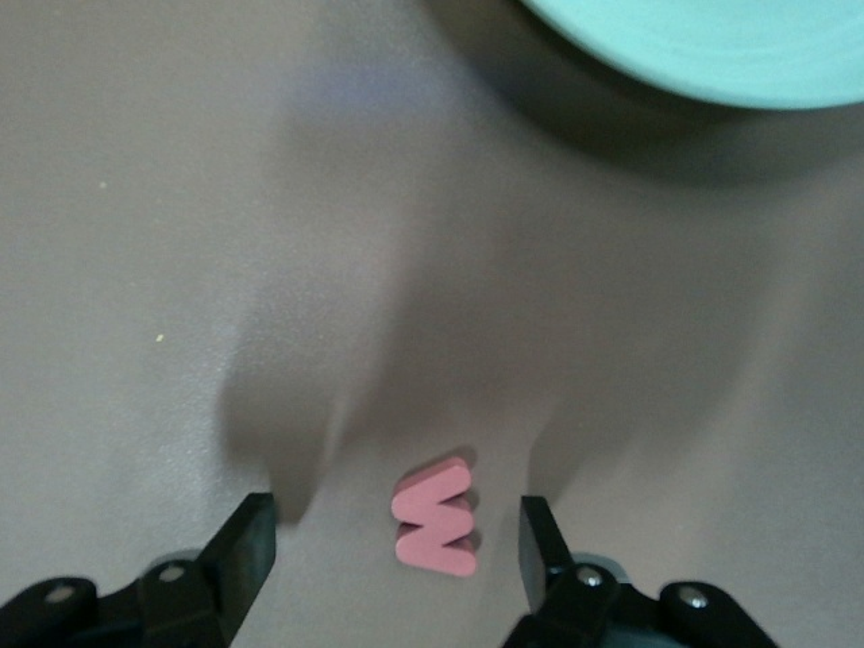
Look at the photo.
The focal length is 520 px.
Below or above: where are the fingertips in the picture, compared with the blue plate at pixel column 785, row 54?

below

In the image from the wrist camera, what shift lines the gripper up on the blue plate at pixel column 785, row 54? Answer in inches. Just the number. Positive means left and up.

[-4.0, +5.2]

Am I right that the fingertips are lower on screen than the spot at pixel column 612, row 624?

no

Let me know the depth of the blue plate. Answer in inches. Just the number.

5.3

